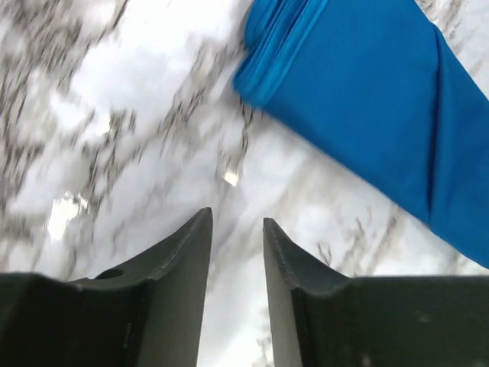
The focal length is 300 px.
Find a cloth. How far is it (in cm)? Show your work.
Location: (361, 76)
Edges: (348, 167), (441, 34)
Apparent size = √((441 − 348)² + (167 − 34)²) = 162 px
Physical size ≈ 8.9 cm
Depth = focal length × physical size ÷ apparent size = 300 × 8.9 ÷ 162 = 16.5 cm
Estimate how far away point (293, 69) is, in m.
0.138
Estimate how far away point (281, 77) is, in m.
0.136
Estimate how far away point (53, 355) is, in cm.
3.9
